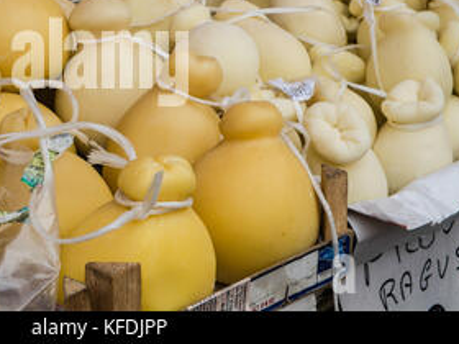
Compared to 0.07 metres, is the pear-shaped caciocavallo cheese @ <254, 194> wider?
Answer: Yes
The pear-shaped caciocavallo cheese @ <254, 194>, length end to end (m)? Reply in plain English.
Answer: It's 0.19 metres long.
